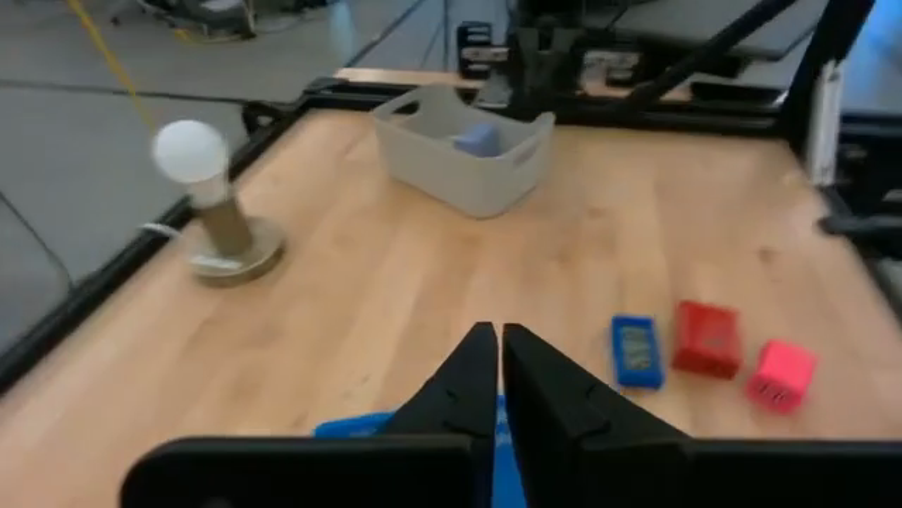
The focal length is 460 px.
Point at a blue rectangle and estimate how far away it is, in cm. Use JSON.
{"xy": [637, 352], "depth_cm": 36.6}
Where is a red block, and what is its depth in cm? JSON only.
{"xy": [706, 336], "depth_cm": 35.7}
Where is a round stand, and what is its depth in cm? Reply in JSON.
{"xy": [254, 258], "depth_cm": 46.2}
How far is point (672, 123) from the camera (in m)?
0.676
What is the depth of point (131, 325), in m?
0.420
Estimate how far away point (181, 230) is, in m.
0.524
